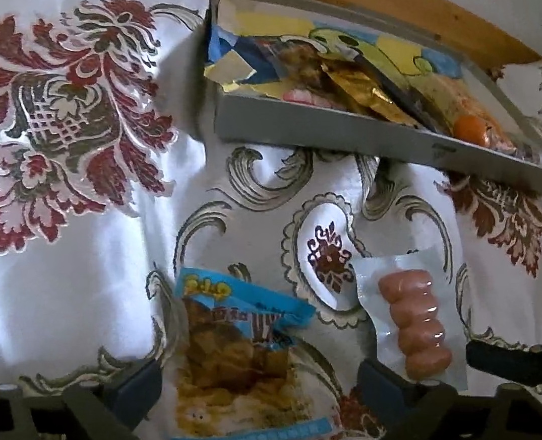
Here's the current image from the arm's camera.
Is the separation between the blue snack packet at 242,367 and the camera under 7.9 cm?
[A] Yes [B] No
B

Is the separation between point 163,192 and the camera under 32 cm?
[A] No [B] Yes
B

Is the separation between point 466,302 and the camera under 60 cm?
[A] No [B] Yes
B

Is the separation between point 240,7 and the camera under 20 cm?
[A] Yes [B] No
B

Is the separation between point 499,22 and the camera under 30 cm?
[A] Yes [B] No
B

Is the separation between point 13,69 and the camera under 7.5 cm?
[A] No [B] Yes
A

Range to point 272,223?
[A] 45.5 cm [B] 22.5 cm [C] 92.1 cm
B

